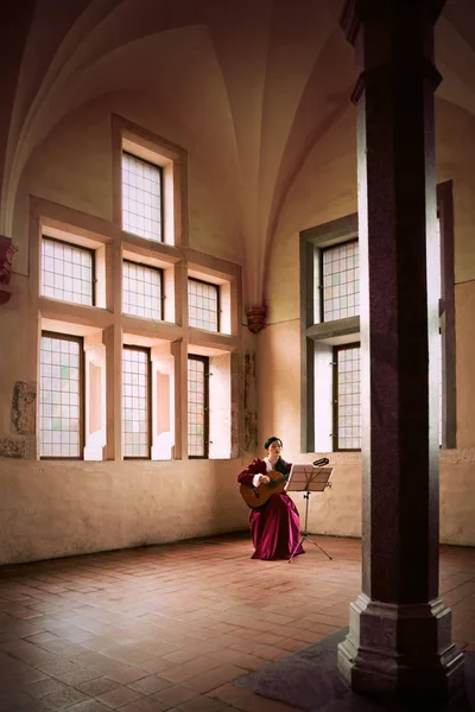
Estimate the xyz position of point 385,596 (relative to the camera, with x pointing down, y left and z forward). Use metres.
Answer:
(1.31, -0.81, 3.36)

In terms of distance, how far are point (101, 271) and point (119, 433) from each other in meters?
2.34

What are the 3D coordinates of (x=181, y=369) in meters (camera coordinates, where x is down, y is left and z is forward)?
(0.21, 0.87, 9.50)

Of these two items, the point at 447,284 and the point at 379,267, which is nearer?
the point at 379,267

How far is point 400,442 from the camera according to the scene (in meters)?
3.38

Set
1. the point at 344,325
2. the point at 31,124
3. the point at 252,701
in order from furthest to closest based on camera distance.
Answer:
the point at 344,325
the point at 31,124
the point at 252,701

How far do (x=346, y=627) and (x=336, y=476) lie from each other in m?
5.05

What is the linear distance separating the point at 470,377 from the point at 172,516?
4654 mm

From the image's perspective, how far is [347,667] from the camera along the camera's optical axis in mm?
3402

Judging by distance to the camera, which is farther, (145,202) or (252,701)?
(145,202)

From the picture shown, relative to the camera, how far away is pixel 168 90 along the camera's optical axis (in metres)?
9.40

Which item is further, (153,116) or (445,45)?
(153,116)

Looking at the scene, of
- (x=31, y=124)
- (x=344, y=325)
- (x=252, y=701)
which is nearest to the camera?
(x=252, y=701)

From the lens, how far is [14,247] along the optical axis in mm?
7344

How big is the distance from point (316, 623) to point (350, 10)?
13.9ft

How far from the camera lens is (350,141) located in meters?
9.79

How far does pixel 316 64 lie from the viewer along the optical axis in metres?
8.84

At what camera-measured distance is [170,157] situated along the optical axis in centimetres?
991

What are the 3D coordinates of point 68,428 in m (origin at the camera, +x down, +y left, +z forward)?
(1.00, 2.33, 8.45)

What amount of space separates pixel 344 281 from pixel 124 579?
5.88 m

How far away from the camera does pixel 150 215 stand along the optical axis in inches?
387

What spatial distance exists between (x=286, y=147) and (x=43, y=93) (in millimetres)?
4030

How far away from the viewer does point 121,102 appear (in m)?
9.09
